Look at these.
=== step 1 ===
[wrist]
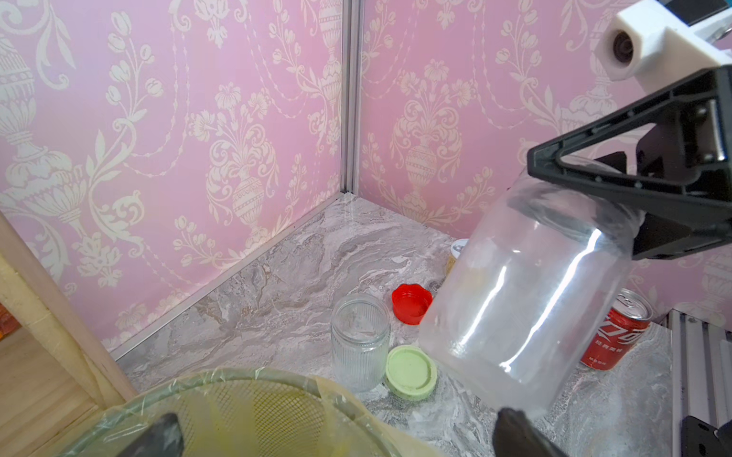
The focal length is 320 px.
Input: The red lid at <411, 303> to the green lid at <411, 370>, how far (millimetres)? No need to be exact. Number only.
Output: 120
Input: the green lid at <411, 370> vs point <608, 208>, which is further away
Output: green lid at <411, 370>
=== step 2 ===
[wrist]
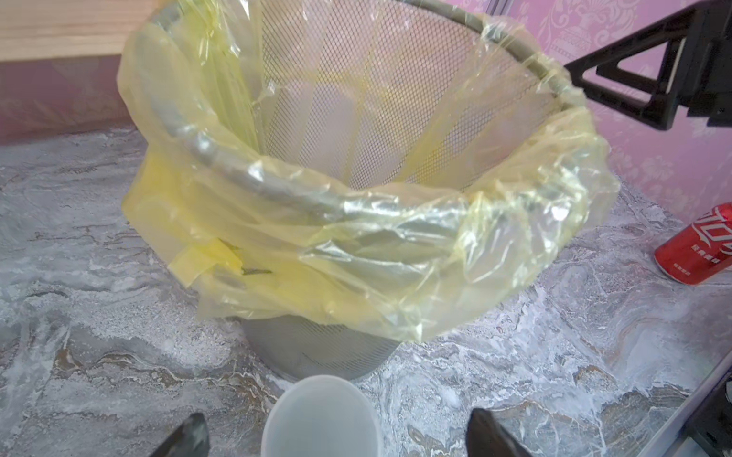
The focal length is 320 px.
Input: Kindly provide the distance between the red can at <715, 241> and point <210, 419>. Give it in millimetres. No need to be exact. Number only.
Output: 654
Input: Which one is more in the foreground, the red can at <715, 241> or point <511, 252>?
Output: point <511, 252>
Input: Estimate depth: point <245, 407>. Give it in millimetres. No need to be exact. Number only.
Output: 292
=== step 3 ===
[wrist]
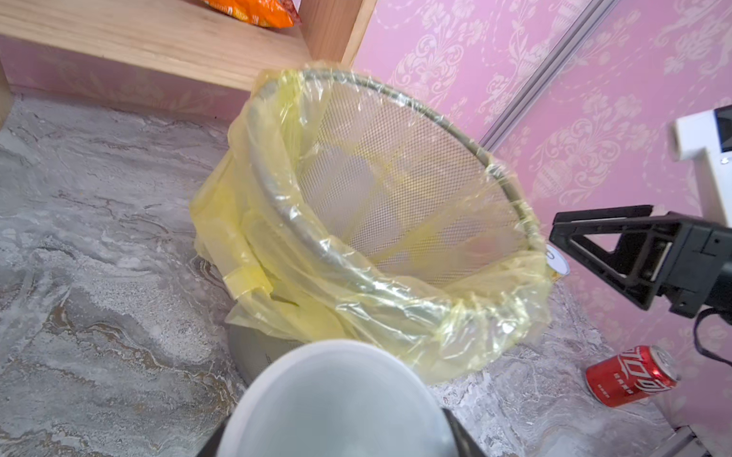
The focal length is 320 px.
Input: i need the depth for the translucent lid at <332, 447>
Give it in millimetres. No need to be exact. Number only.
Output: 75
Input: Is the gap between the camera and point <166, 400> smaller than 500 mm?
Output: yes
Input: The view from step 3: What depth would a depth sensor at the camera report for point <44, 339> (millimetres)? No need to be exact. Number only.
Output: 285
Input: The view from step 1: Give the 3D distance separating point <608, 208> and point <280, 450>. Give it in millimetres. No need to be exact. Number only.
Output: 270
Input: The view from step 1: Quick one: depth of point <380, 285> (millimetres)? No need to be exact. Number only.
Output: 637
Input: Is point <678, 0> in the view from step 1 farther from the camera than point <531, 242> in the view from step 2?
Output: yes
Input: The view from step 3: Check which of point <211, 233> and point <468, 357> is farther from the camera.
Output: point <211, 233>
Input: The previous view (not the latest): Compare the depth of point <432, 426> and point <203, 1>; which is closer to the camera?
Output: point <203, 1>
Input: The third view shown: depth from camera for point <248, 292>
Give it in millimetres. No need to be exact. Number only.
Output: 183
